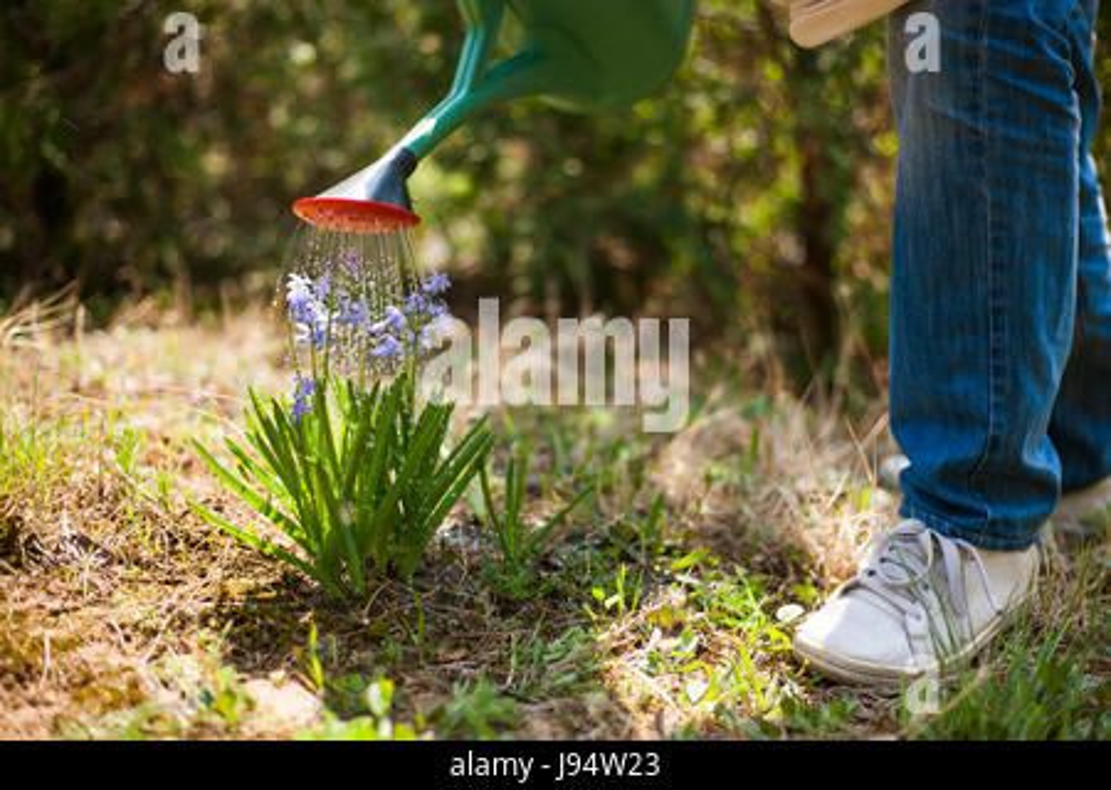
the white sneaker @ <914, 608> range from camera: 1.30 metres
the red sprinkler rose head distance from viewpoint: 1.15 metres
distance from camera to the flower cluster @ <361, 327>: 1.23 metres
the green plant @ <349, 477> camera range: 1.24 metres
